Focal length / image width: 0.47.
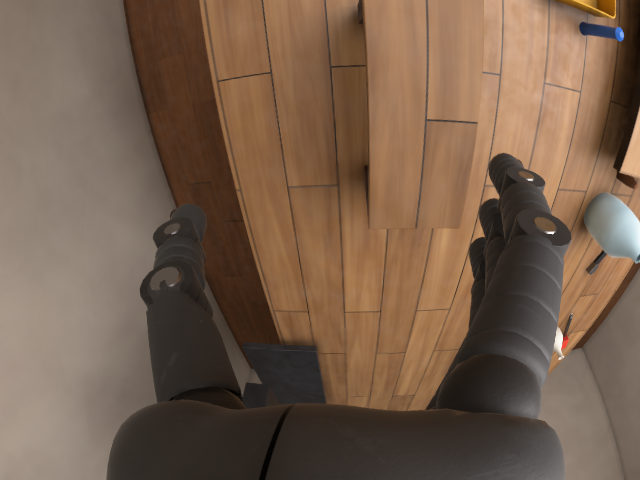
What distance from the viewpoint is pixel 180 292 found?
8.6cm

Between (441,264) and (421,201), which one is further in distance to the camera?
(441,264)

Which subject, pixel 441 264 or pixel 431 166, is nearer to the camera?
pixel 431 166

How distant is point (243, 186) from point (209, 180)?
992 millimetres

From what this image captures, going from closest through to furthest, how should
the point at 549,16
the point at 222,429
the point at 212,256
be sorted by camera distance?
the point at 222,429 < the point at 549,16 < the point at 212,256

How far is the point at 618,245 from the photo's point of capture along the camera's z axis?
384 millimetres

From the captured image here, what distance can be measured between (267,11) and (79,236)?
39.21 inches

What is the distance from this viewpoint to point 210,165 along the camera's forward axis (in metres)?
1.357

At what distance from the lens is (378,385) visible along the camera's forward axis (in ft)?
3.217

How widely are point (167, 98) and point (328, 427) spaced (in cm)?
148.2

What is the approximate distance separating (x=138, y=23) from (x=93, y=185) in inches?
29.94

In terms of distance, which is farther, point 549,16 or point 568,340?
point 568,340

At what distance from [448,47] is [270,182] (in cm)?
36.6

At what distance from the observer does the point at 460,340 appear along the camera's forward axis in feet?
2.559

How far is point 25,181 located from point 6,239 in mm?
190

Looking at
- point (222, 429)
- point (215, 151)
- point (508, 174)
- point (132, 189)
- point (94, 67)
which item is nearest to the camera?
point (222, 429)

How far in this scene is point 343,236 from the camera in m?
0.582

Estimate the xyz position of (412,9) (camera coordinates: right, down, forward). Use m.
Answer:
(0.093, -0.231, 0.227)

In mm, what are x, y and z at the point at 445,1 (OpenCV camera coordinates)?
(127, -241, 216)

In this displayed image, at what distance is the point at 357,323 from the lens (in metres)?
0.751

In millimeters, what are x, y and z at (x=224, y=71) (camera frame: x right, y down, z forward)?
(-150, -264, 402)

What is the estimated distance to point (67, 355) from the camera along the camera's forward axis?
0.726 m

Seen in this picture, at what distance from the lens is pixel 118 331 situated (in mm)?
1021
